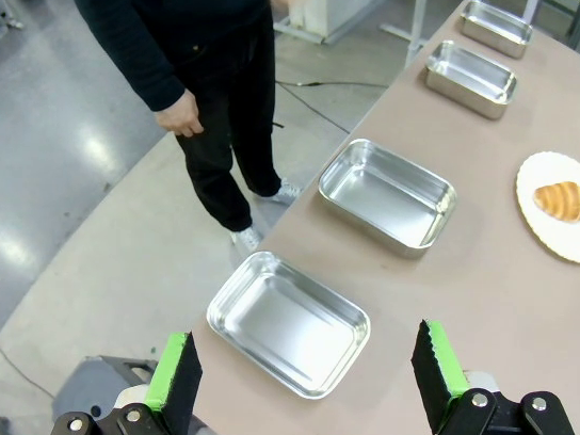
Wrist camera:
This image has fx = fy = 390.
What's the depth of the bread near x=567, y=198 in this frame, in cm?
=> 53.3
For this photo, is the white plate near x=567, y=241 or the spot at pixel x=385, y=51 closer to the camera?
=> white plate near x=567, y=241
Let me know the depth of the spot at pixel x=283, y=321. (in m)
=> 0.507
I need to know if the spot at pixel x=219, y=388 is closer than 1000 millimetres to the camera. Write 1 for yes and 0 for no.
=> 1
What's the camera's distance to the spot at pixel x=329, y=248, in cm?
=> 55.9
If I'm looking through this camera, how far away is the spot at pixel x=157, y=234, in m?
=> 1.630
